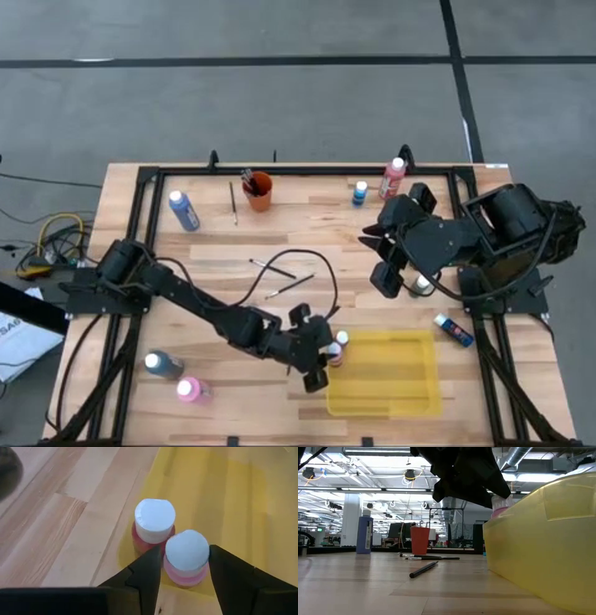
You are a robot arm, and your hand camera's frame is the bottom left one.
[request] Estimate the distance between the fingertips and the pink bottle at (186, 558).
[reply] 11 mm.
